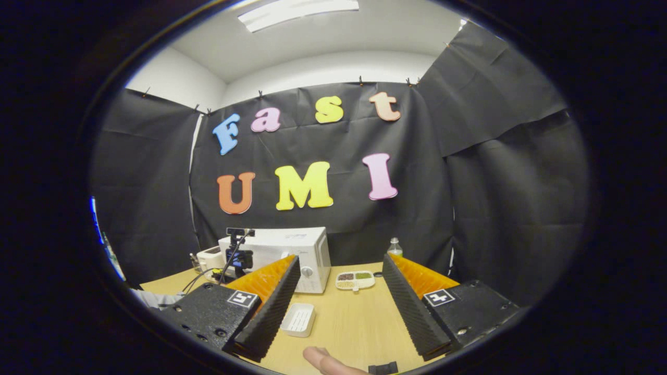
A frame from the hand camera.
Input: Find the depth of the surface at x=217, y=142. In cm, please. Format: JSON
Output: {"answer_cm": 97.0}
Input: Find the depth of the surface at x=452, y=138. In cm, please. Format: JSON
Output: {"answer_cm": 74.6}
Input: Find the depth of the surface at x=284, y=107. In cm, please. Format: JSON
Output: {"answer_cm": 103.0}
Input: Find the depth of the surface at x=317, y=78. In cm, please. Format: JSON
Output: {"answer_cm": 120.7}
Input: Find the depth of the surface at x=297, y=152. In cm, please. Format: JSON
Output: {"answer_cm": 99.2}
Input: Find the depth of the surface at x=416, y=202. In cm, please. Format: JSON
Output: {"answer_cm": 89.3}
Input: Say the depth of the surface at x=273, y=121. In cm, please. Format: JSON
Output: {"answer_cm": 101.7}
